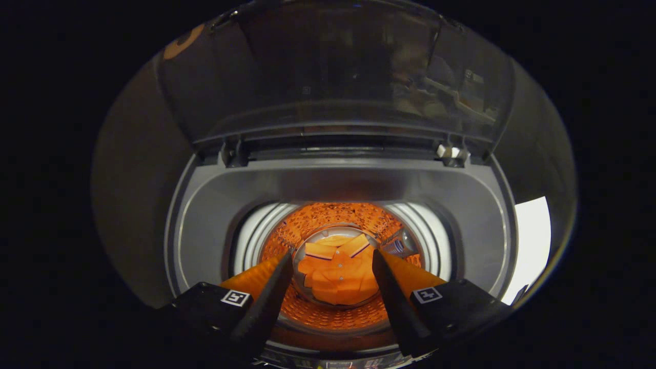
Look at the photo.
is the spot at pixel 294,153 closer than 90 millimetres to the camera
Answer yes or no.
no
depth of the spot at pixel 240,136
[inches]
about 5.5 inches
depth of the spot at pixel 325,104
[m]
about 0.118 metres
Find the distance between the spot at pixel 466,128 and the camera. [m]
about 0.122 metres
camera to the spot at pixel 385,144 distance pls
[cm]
about 15.8 centimetres
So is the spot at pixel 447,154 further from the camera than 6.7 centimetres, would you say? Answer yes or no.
yes
